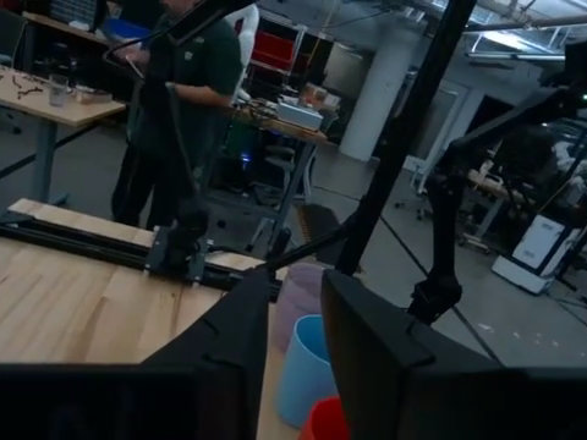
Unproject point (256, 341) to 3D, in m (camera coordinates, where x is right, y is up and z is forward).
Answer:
(-0.007, -0.023, 0.074)

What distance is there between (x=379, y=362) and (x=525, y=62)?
6153 millimetres

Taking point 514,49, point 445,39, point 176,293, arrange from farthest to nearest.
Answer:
point 514,49
point 176,293
point 445,39

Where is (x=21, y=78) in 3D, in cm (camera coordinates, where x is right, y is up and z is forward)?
(-156.7, 81.3, 216.1)

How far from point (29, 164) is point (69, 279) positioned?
117.80 inches

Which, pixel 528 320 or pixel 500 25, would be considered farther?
pixel 500 25

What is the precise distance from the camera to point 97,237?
2.787 ft

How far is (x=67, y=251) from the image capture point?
2.596 ft

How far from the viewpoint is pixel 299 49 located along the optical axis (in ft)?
13.71

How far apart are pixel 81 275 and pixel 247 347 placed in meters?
0.79

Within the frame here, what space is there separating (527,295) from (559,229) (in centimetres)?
74.2

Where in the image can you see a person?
(191,73)

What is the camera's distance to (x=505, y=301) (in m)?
3.74

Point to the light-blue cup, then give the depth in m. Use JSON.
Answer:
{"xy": [306, 368], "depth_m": 0.382}

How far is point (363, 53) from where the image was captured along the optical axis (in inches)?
201.39

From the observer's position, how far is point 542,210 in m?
4.38

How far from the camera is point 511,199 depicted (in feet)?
14.69

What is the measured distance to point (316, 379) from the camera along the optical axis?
37.8 cm

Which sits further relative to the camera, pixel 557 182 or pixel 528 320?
pixel 557 182
